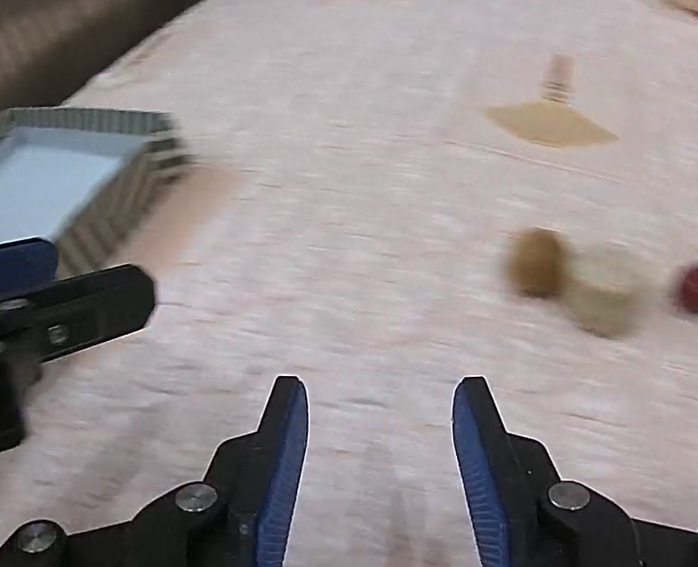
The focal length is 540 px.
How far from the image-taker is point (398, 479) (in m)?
0.167

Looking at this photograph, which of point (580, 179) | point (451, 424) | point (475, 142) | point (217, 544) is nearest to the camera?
point (217, 544)

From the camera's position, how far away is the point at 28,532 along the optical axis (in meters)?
0.068

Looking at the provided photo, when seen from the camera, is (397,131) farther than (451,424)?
Yes

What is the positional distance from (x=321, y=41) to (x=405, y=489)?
0.345 metres

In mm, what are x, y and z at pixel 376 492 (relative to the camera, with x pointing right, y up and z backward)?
(8, -68, -166)

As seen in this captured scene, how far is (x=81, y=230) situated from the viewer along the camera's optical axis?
24.7 cm

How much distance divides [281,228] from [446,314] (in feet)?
0.313

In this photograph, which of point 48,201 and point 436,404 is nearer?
point 436,404

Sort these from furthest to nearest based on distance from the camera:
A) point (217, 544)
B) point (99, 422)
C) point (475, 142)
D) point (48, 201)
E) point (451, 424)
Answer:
point (48, 201) → point (475, 142) → point (99, 422) → point (451, 424) → point (217, 544)

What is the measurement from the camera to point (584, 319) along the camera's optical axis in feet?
0.610

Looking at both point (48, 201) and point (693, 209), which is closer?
point (693, 209)

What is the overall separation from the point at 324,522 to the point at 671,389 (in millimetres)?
127

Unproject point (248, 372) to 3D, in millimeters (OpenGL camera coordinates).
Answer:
(-39, -35, -207)

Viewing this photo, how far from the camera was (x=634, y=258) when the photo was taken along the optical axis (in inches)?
7.10

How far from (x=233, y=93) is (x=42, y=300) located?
288mm

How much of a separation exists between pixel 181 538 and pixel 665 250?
213 mm

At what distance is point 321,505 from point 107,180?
190 mm

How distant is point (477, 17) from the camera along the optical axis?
375 millimetres

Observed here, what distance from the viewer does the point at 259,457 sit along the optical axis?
93 mm

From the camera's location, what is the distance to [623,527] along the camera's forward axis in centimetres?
6.7

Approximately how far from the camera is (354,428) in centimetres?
18.3

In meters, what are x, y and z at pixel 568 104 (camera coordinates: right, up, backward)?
(0.127, 0.103, -0.281)
